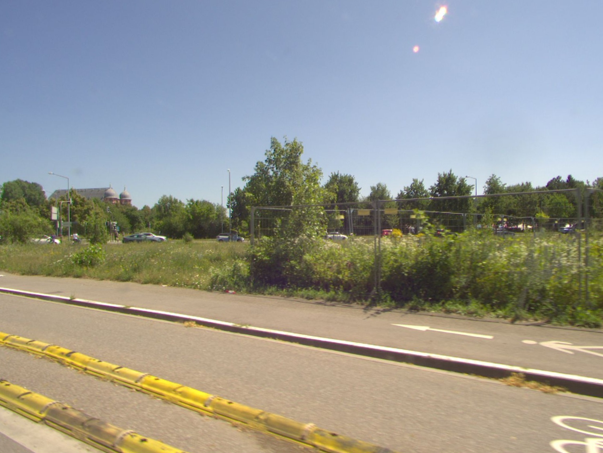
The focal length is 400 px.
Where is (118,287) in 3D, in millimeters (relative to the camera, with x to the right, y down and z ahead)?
(-4824, 1541, 10731)

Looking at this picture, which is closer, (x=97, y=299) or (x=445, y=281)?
(x=445, y=281)

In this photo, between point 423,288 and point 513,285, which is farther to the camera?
point 423,288

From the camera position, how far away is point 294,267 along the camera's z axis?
962 cm

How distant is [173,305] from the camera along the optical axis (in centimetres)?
809

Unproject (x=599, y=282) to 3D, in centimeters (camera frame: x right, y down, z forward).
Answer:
(470, 84, 598)

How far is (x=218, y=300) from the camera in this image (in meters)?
8.49

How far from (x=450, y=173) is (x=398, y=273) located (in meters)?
58.8

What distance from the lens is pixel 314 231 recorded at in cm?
965

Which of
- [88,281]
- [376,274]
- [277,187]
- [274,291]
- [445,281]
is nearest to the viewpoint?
[445,281]

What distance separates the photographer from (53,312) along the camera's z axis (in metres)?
7.95

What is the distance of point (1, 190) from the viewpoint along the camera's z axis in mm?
37645

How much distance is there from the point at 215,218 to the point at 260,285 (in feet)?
236

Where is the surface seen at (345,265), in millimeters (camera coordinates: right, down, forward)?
(980, 839, 8731)

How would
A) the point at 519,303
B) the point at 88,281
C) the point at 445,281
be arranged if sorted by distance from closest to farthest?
the point at 519,303 < the point at 445,281 < the point at 88,281

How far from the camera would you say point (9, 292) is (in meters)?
10.7

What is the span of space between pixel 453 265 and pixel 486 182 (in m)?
65.9

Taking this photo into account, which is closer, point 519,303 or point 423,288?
point 519,303

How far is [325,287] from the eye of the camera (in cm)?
881

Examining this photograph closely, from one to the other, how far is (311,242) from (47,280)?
8.82 m

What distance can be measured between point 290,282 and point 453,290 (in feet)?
12.6

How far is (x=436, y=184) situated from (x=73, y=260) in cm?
5814

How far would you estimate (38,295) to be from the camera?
32.5ft
